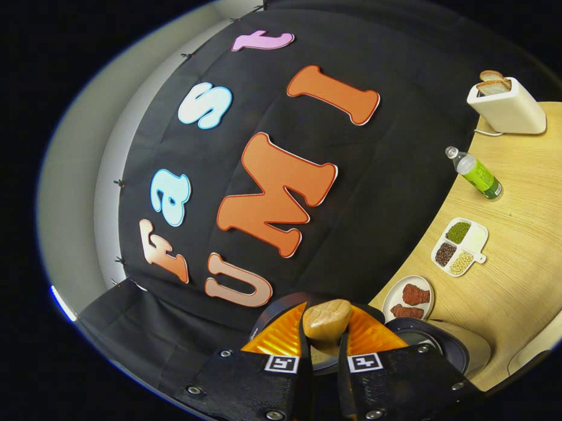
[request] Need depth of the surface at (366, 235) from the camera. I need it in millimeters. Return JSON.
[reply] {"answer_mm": 613}
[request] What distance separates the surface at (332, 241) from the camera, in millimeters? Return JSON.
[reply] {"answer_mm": 640}
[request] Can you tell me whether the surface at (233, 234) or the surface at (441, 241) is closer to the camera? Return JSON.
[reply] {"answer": "surface at (441, 241)"}
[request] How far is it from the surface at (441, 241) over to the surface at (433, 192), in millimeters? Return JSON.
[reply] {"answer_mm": 211}
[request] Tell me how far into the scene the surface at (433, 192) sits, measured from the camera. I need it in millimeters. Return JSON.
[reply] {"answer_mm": 522}
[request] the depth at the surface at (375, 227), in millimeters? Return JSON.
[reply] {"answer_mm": 599}
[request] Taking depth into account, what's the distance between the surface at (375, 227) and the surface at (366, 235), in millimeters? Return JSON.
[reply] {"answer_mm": 45}
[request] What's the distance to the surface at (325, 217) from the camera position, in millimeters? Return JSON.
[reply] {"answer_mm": 622}
